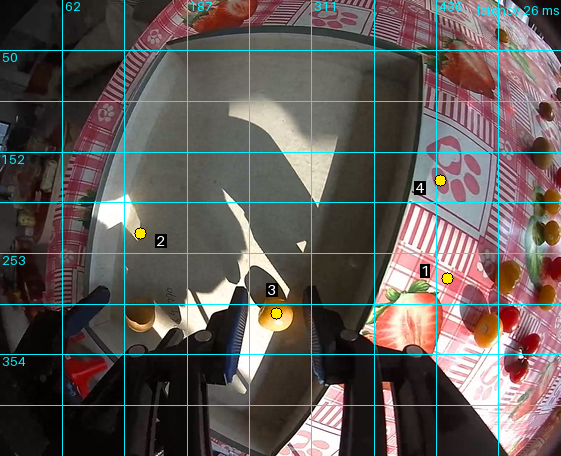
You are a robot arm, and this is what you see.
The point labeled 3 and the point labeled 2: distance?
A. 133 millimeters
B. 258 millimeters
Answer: A
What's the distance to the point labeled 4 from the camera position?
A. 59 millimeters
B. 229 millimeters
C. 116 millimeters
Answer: C
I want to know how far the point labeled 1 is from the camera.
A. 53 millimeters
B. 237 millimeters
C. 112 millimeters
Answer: C
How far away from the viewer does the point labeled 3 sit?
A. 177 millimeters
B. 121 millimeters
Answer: B
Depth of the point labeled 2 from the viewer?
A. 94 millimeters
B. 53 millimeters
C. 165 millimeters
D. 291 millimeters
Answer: C
